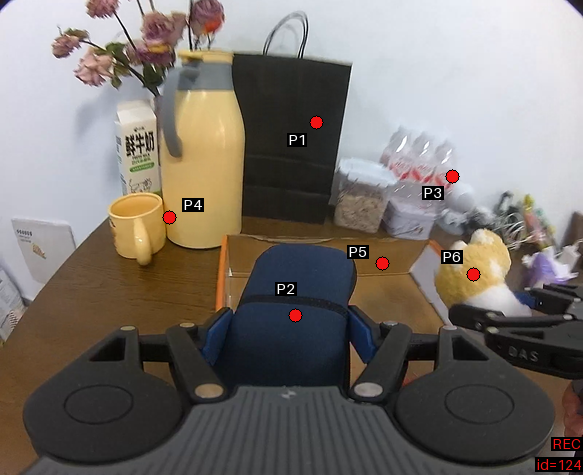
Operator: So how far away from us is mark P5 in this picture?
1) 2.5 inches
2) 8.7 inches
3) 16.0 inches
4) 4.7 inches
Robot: 3) 16.0 inches
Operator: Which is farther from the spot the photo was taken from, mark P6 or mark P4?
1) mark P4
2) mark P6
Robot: 1) mark P4
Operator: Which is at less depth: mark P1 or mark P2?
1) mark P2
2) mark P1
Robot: 1) mark P2
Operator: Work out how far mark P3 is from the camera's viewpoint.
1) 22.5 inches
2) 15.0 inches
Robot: 1) 22.5 inches
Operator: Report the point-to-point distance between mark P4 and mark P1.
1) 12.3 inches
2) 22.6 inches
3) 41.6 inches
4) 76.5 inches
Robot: 1) 12.3 inches
